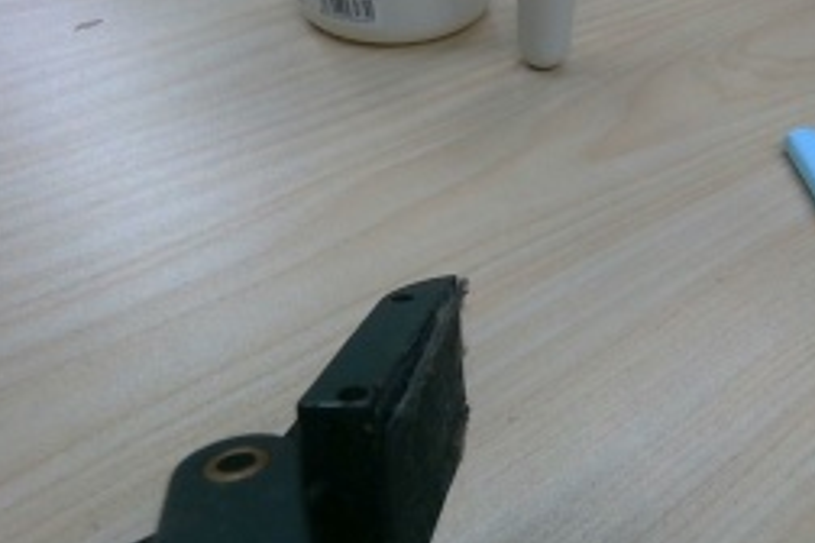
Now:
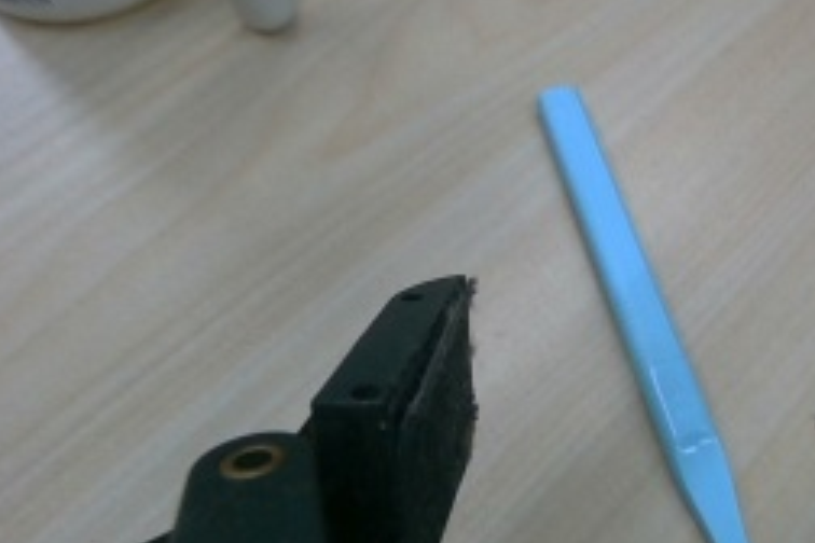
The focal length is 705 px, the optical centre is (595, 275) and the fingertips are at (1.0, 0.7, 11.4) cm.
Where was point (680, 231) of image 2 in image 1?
out of view
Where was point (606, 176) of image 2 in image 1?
out of view
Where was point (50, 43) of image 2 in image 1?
[355, 56]
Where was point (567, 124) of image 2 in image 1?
out of view
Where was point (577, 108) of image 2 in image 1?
out of view
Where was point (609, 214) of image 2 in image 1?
out of view
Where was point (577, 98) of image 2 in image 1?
out of view
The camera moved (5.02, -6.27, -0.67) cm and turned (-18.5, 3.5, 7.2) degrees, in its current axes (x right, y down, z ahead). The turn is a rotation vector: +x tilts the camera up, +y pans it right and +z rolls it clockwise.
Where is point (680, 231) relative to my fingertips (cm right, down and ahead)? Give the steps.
In image 1: out of view, so can't triangulate
Estimated depth ≈ 18.3 cm
Right of the camera = (x - centre x) · depth / focal length = (680 - 595) · 18.3 / 705 = 2.2 cm
Down from the camera = (y - centre y) · depth / focal length = (231 - 275) · 18.3 / 705 = -1.1 cm
Offset = (right, down, depth) - fingertips = (2.2, -1.1, 18.3) - (1.0, 0.7, 11.4) = (1.2, -1.8, 6.9) cm
If I closed now, would that point be between the fingertips? no
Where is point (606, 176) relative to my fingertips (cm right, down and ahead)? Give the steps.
In image 1: out of view, so can't triangulate
Estimated depth ≈ 18.2 cm
Right of the camera = (x - centre x) · depth / focal length = (606 - 595) · 18.2 / 705 = 0.3 cm
Down from the camera = (y - centre y) · depth / focal length = (176 - 275) · 18.2 / 705 = -2.6 cm
Offset = (right, down, depth) - fingertips = (0.3, -2.6, 18.2) - (1.0, 0.7, 11.4) = (-0.7, -3.3, 6.8) cm
If I closed now, would that point be between the fingertips? no
